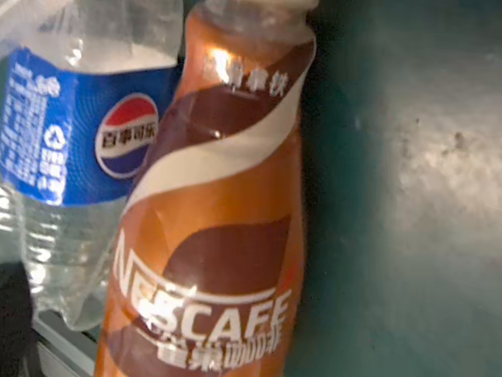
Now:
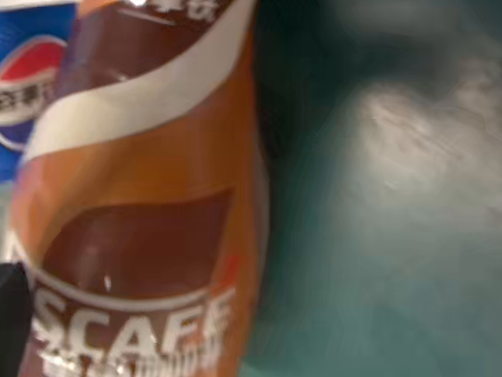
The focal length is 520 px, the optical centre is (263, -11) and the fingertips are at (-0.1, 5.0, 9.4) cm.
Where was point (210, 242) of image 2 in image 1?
[278, 254]
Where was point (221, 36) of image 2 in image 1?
[285, 108]
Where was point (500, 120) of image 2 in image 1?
[456, 178]
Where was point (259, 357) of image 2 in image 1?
[291, 367]
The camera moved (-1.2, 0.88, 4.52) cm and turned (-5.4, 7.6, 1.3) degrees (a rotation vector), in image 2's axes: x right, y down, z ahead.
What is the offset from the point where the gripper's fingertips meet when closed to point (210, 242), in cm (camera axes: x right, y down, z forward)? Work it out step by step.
In image 1: (278, 254)
Lens distortion: small, but non-square pixels can throw off triangulation
Depth: about 9.5 cm
Right of the camera: about -1.0 cm
Down from the camera: about 4.4 cm
Offset = (right, down, depth) - fingertips = (-1.0, 4.4, 9.5) - (-0.1, 5.0, 9.4) = (-0.9, -0.6, 0.1) cm
Between the fingers? yes
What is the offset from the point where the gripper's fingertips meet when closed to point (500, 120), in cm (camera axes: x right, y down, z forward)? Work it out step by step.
In image 1: (456, 178)
Lens distortion: small
Without the rotation = (456, 178) rotated by (5.4, -7.6, -1.3) degrees = (380, 115)
Shift in x = 380 - 500 = -120 px
Pixels from centre = 380 - 263 = 117 px
Depth = (focal length * move right - pixels from centre * move ahead) / shift = (520 * (-1.2) - 117 * 4.52) / (-120) = (-624 - 528.84) / (-120) = -1152.84 / (-120) = 9.6 cm
Right of the camera = (x - centre x) * depth / focal length = (500 - 263) * 9.6 / 520 = 4.4 cm
Down from the camera = (y - centre y) * depth / focal length = (120 - (-11)) * 9.6 / 520 = 2.4 cm
Offset = (right, down, depth) - fingertips = (4.4, 2.4, 9.6) - (-0.1, 5.0, 9.4) = (4.5, -2.6, 0.2) cm
Between the fingers? no
